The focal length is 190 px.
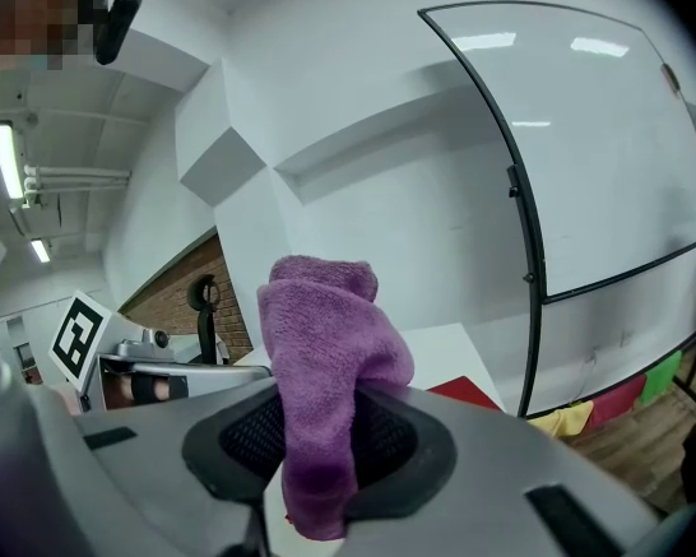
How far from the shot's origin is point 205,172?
625 millimetres

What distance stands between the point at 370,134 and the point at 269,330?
81.8 cm

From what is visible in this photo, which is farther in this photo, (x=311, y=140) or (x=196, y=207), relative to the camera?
(x=196, y=207)

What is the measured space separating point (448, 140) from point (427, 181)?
18.1cm

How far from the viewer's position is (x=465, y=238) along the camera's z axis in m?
0.66

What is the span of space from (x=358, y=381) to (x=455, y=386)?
26.6cm

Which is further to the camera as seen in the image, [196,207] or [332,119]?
[196,207]

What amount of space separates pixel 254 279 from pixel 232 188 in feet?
1.41

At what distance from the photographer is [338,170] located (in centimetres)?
74.8

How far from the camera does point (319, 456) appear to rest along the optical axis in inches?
2.71

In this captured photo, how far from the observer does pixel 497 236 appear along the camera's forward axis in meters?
0.62

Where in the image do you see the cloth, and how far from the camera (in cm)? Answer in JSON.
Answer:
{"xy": [319, 343], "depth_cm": 7.9}

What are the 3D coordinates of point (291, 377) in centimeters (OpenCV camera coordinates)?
(-2.2, 4.1, 7.1)

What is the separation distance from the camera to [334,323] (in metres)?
0.09

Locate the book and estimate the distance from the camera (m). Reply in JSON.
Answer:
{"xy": [469, 391], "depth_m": 0.242}

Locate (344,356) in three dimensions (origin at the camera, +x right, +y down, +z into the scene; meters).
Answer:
(-0.001, 0.034, 0.081)

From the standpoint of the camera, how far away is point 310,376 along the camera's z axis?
7.3 cm

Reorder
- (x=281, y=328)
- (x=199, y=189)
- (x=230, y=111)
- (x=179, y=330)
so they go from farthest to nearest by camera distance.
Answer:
(x=179, y=330) → (x=199, y=189) → (x=230, y=111) → (x=281, y=328)

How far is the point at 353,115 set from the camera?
0.55 meters
